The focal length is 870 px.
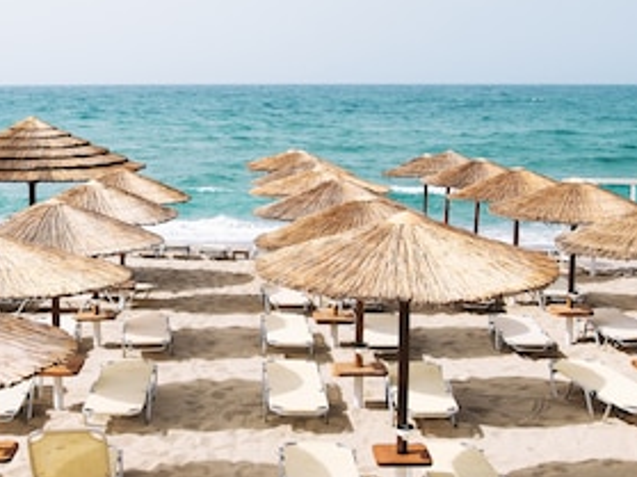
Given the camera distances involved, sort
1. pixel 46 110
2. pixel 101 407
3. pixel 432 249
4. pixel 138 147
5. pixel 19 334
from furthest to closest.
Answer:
pixel 46 110, pixel 138 147, pixel 101 407, pixel 432 249, pixel 19 334

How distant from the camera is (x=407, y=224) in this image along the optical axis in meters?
6.32

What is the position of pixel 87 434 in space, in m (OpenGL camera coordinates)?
(-1.59, -1.36, -5.87)

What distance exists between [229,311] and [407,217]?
6643 mm

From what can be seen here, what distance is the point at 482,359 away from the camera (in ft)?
34.6

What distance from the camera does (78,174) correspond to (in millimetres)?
8676

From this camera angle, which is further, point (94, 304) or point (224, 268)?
point (224, 268)

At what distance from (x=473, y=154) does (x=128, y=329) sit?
3933 centimetres

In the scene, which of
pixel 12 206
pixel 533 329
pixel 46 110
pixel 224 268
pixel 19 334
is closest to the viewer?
pixel 19 334

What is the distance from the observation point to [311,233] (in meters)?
8.35

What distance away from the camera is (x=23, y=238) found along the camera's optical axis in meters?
7.78

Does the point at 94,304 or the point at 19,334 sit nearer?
the point at 19,334

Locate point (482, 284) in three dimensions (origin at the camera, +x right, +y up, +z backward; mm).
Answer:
(1060, -298, -5866)

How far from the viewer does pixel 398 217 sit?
251 inches

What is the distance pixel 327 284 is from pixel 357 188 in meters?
5.96

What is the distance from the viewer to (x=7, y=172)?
8575mm

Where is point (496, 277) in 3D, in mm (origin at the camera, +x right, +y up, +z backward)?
(1170, -258, -5981)

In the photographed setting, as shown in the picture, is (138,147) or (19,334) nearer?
(19,334)

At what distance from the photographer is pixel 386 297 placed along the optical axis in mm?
5690

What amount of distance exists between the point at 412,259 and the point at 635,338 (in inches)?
219

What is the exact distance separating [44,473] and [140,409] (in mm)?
2023

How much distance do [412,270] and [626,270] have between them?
37.6ft

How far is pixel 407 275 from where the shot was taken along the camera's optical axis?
5879 mm
